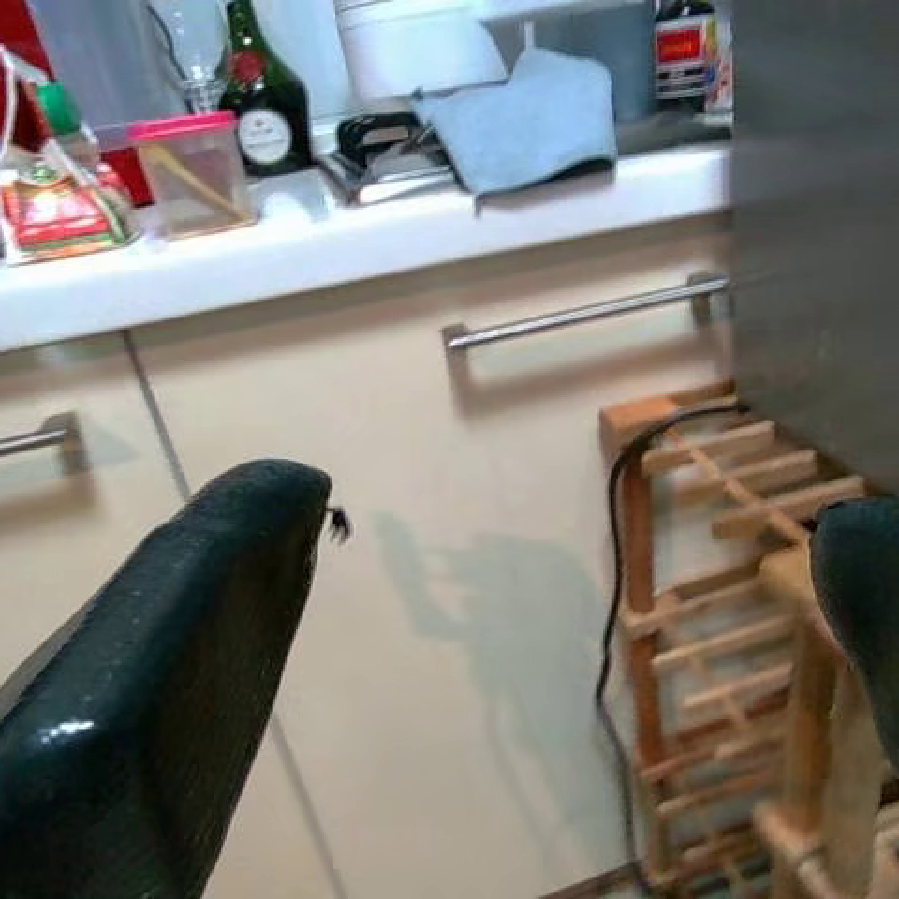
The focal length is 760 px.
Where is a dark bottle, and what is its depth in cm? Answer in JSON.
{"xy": [263, 105], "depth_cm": 80.3}
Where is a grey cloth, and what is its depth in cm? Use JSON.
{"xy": [514, 117], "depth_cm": 49.3}
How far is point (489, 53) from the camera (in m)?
0.725
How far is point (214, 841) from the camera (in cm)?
7.5
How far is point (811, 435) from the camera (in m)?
0.448
